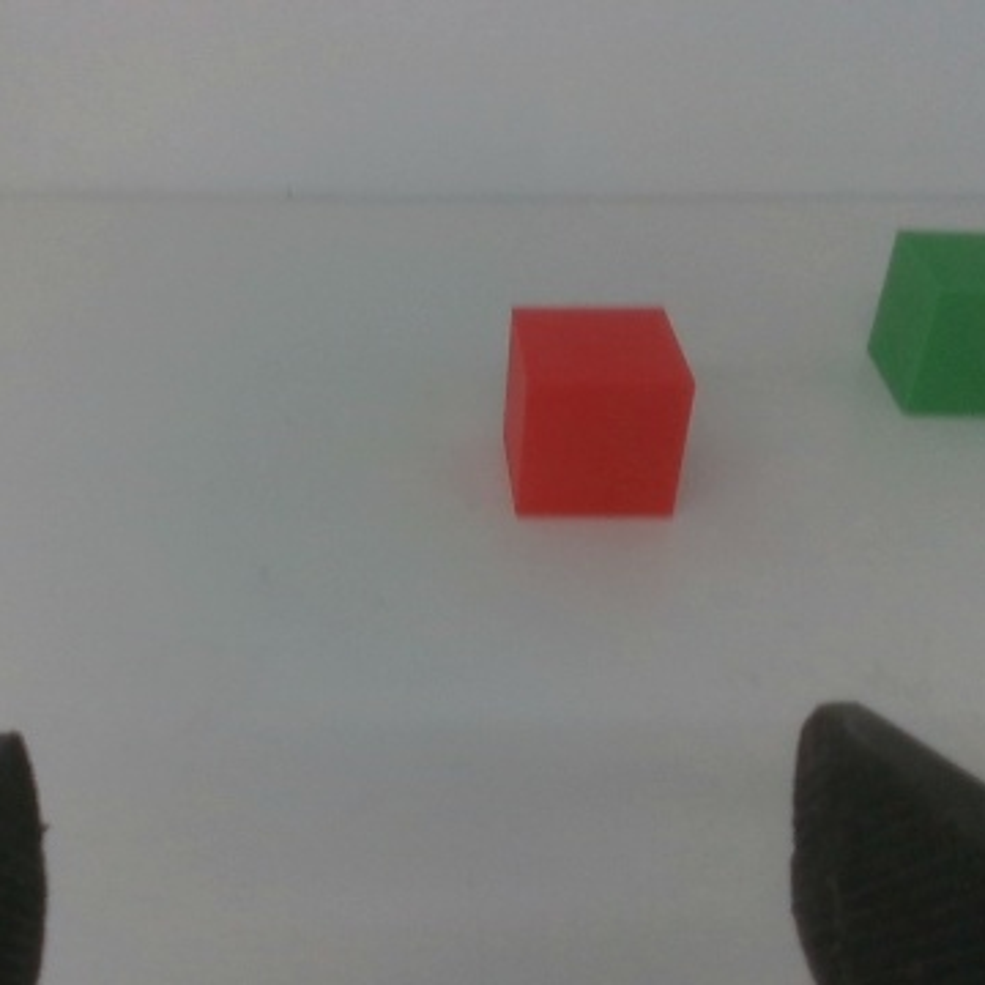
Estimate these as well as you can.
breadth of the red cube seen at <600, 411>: 5.5 cm
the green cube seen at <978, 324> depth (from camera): 42.7 cm
